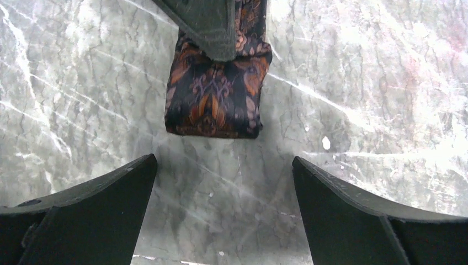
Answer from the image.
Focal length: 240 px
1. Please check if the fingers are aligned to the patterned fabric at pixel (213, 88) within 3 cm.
No.
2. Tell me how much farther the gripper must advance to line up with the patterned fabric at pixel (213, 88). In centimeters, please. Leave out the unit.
1.8
